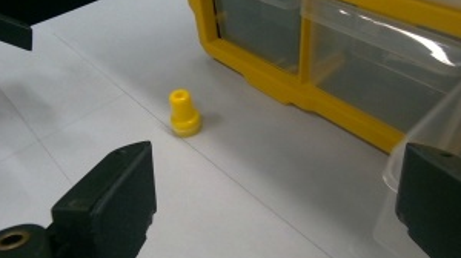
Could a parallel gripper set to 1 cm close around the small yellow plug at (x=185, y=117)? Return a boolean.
false

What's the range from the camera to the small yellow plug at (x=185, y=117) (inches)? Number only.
11.1

